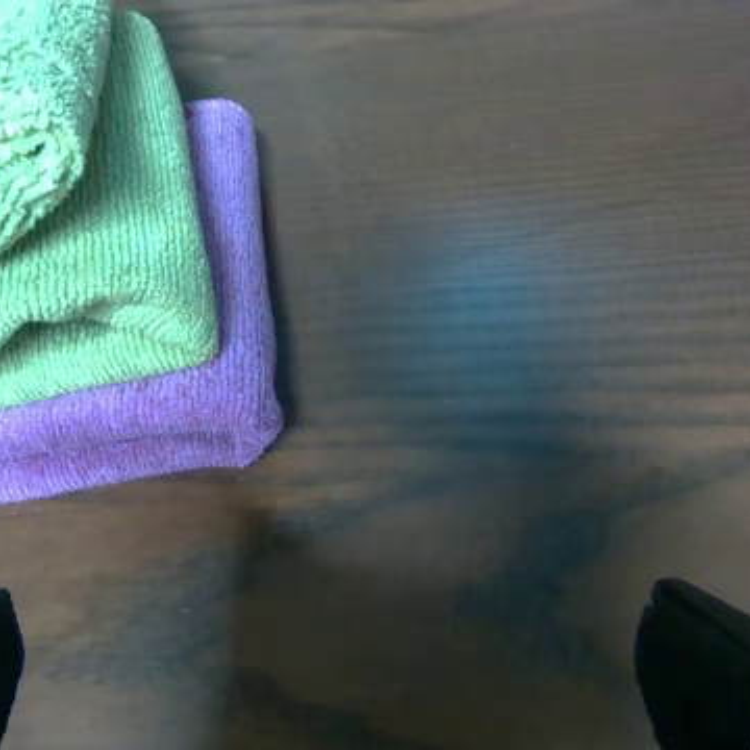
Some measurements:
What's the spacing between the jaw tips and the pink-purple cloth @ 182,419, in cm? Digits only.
8.5
